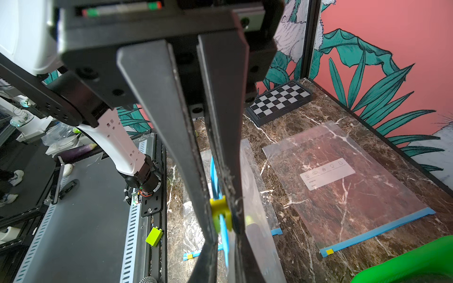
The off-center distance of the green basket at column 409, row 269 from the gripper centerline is 29.8 centimetres right.
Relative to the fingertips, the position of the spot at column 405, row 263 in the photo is lower.
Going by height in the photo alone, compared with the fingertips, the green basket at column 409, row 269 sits lower.
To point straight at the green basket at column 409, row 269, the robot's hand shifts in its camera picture down.
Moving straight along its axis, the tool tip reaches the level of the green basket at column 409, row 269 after 8.5 centimetres.
